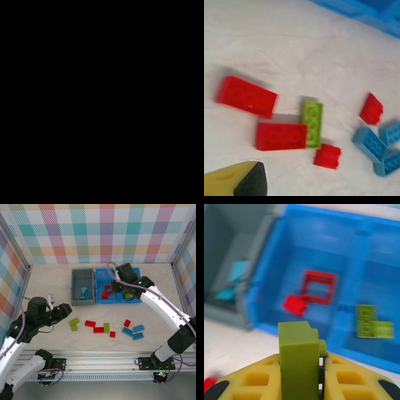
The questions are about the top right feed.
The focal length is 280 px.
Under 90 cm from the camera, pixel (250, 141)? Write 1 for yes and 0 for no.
1

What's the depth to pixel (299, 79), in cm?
40.0 cm

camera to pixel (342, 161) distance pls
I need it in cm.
45.3 cm

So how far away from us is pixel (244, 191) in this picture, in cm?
8.0 cm

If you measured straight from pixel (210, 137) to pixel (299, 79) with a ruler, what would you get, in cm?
13.8 cm

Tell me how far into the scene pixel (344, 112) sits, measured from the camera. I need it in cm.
45.4 cm

